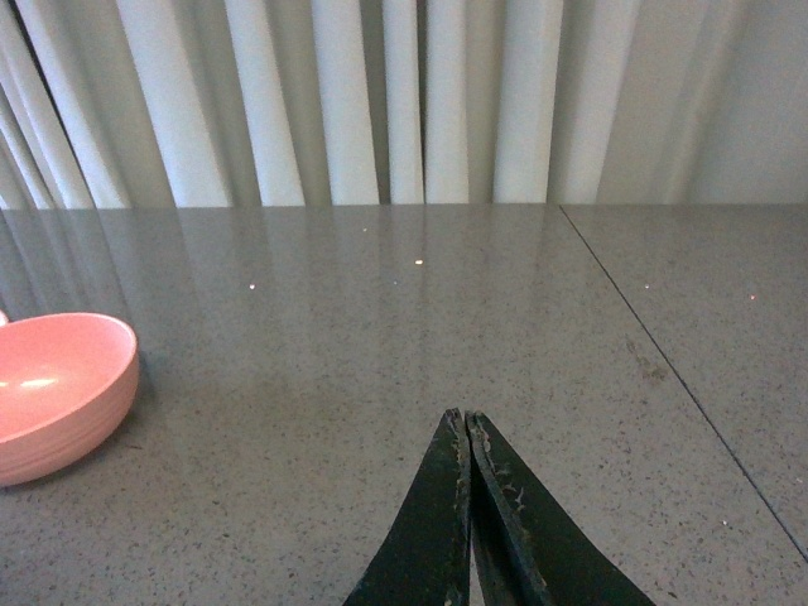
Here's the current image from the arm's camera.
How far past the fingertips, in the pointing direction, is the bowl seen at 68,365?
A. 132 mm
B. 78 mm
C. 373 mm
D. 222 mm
D
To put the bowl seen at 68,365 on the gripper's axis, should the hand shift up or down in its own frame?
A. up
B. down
B
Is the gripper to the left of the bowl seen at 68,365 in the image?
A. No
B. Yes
A
